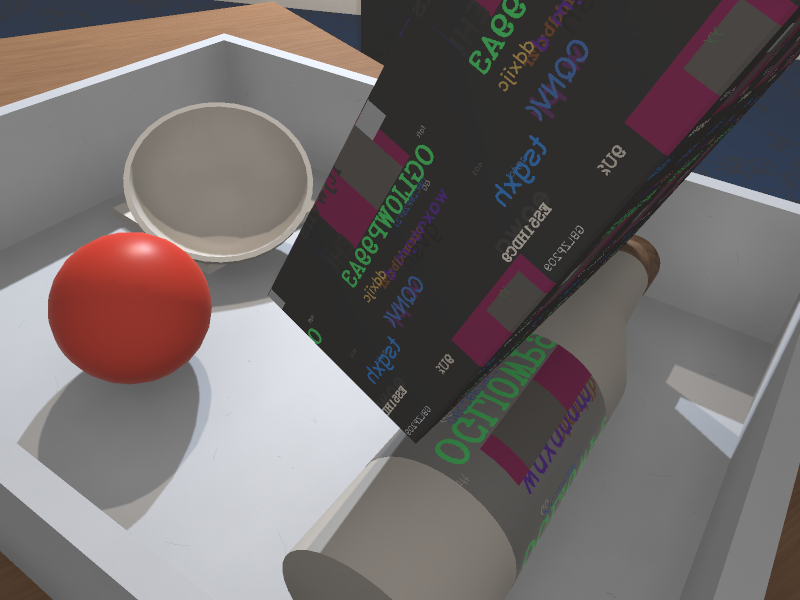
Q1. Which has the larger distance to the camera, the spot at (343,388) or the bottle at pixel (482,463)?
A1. That would be the spot at (343,388).

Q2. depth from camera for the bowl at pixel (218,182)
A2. Approximately 40 centimetres.

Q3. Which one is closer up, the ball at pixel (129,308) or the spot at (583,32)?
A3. The spot at (583,32) is closest.

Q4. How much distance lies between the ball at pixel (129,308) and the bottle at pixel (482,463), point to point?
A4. That's roughly 15 centimetres.

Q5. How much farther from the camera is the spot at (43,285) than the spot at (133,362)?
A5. Just about 9 centimetres.

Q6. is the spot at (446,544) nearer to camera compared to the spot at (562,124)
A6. no

